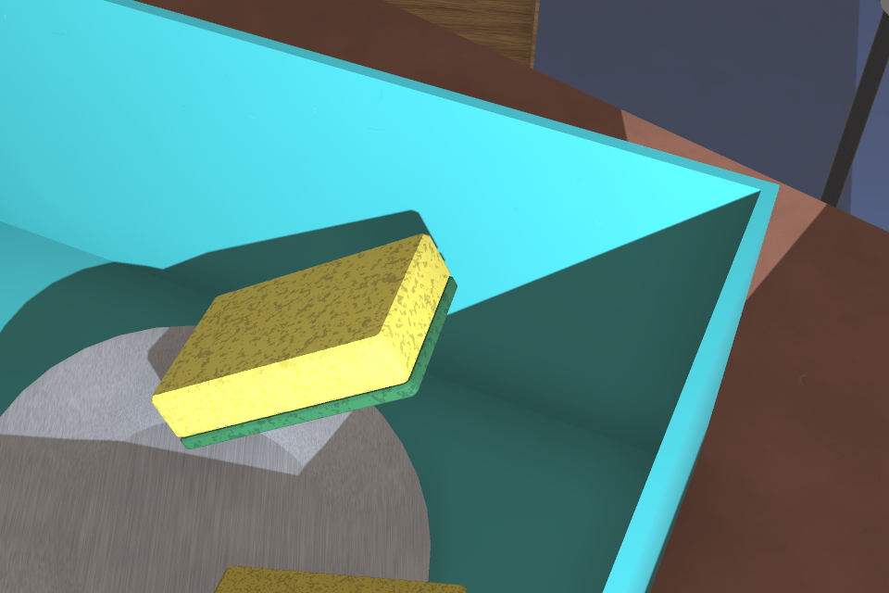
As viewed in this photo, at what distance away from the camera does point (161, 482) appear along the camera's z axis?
499 millimetres

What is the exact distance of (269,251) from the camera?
56.9 cm

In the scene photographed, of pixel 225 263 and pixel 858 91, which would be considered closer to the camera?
pixel 225 263

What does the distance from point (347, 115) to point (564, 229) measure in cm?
10.0

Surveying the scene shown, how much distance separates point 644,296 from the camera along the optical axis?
0.486 meters

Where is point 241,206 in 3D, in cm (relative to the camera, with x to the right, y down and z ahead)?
(-9.5, -4.2, 55.5)

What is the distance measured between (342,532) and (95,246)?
0.224 m

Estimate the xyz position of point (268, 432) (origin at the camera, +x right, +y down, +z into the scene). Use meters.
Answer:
(-0.078, 0.060, 0.527)

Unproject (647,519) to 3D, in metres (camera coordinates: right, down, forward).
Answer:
(0.056, 0.062, 0.329)

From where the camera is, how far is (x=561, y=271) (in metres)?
0.496

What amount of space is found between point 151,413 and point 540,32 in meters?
1.898

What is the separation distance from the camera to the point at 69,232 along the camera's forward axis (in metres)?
0.629

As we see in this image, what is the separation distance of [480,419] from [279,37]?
34.2cm

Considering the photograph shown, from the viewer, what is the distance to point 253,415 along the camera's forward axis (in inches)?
18.14

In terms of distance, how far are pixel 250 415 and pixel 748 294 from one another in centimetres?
29.4

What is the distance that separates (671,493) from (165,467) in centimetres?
22.3

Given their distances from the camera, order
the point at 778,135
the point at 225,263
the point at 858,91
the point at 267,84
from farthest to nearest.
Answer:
the point at 778,135, the point at 858,91, the point at 225,263, the point at 267,84

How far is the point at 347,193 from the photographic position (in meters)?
0.519

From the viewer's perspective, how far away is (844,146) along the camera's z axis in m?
1.744

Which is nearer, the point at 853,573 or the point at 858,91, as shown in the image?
the point at 853,573

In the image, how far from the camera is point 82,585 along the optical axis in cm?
46.4

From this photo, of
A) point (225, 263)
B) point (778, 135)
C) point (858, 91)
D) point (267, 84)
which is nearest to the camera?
point (267, 84)
